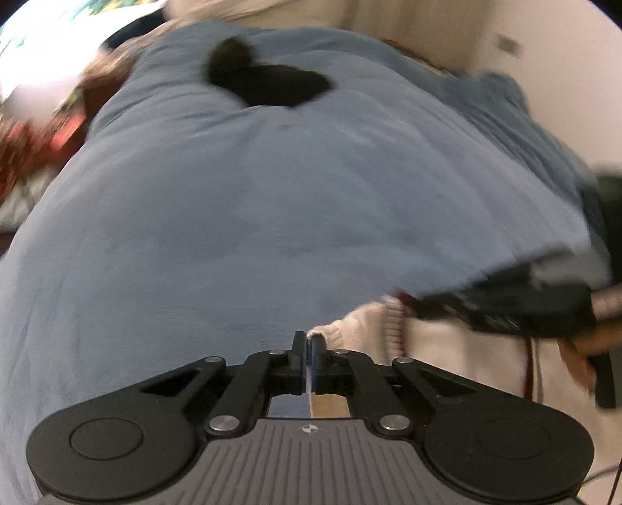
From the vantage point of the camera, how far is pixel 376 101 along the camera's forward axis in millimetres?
490

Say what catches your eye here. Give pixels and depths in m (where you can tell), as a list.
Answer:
- blue blanket (272, 194): 0.292 m
- cream knit sweater (369, 326)
- black garment (268, 82): 0.568 m

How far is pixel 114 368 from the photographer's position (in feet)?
0.467

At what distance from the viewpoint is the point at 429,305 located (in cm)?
20.1

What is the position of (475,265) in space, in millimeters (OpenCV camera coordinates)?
(160, -6, 261)

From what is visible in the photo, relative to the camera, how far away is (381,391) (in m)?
0.072

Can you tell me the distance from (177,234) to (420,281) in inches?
8.52

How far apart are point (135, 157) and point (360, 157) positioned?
0.955 feet

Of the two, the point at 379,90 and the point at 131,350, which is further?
the point at 379,90

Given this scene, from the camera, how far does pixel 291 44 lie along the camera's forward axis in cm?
76.7

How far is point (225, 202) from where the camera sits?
270 millimetres

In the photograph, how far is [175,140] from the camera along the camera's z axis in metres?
0.320

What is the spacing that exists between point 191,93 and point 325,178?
1.310 feet

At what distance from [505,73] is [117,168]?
1.512m

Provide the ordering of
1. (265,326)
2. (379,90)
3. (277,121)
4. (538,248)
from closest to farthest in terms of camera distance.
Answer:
(265,326), (538,248), (277,121), (379,90)

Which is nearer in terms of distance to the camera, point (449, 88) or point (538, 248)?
point (538, 248)

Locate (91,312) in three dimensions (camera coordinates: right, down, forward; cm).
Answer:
(-16.3, 2.9, 15.9)

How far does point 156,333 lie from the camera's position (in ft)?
0.552
